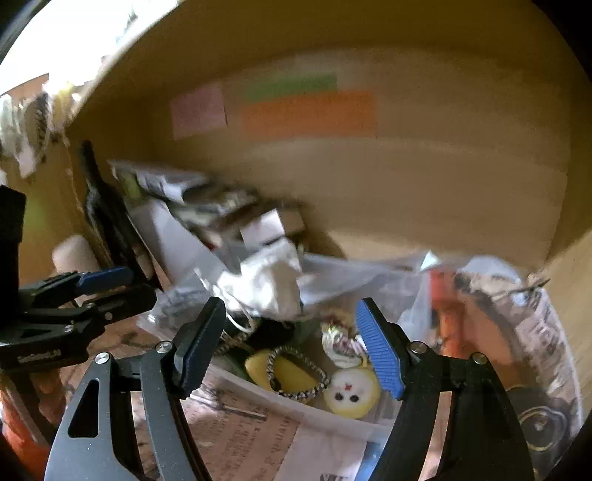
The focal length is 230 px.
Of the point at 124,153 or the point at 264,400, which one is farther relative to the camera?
the point at 124,153

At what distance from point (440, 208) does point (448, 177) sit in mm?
46

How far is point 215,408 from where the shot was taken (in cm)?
17.7

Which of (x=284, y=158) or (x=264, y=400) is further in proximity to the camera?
(x=284, y=158)

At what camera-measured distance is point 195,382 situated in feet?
0.217

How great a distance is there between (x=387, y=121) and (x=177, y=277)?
0.359 m

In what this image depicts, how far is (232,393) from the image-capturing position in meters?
0.192

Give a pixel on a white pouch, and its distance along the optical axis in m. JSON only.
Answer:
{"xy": [274, 285], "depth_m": 0.170}

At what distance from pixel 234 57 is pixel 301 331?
0.368 meters

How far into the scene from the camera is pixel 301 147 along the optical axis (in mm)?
309

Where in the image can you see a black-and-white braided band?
(296,374)

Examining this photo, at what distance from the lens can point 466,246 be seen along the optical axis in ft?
0.867

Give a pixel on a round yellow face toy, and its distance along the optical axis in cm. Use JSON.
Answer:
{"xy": [352, 396], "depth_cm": 14.8}

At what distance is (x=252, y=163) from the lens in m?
0.358

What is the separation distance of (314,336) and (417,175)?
0.772ft

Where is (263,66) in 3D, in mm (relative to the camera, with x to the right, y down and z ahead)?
(-40, -262, 257)

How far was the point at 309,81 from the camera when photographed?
24.9 cm

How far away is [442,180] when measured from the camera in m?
0.242

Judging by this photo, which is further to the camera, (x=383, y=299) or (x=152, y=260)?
(x=152, y=260)

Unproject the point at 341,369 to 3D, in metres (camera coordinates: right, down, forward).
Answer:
(0.043, 0.105, 0.169)
